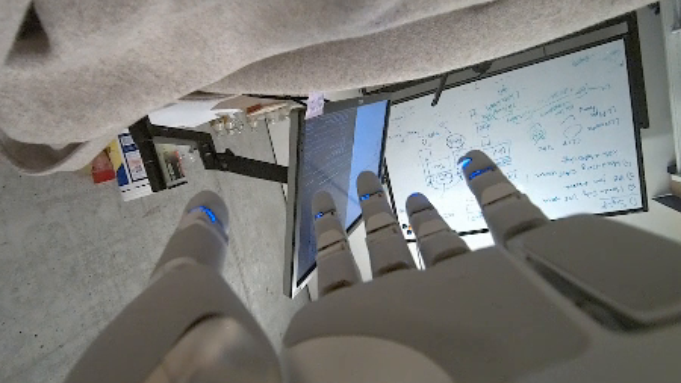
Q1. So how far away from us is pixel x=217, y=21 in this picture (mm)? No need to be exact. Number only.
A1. 222

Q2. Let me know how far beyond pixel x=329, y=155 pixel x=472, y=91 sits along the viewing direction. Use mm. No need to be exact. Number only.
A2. 1108

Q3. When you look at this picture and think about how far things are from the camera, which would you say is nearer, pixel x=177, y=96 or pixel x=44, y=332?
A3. pixel x=177, y=96

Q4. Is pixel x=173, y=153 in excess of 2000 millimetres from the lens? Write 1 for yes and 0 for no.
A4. 0

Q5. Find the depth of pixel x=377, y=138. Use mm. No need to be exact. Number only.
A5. 1131

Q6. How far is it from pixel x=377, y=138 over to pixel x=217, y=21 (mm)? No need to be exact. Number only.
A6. 932

